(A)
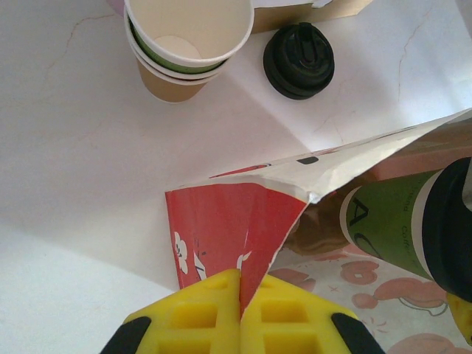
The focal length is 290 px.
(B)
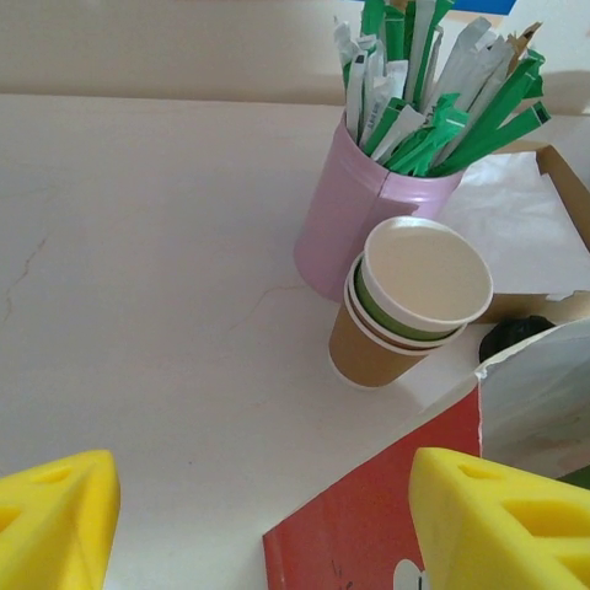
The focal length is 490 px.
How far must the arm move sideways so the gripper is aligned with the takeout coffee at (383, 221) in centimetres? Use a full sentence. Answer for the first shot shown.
To line the gripper up with the takeout coffee at (383, 221), it needs to move 9.9 centimetres right.
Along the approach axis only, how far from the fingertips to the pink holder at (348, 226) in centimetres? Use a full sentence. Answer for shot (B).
Looking down the gripper's axis, the fingertips are behind the pink holder at (348, 226) by 30.0 centimetres.
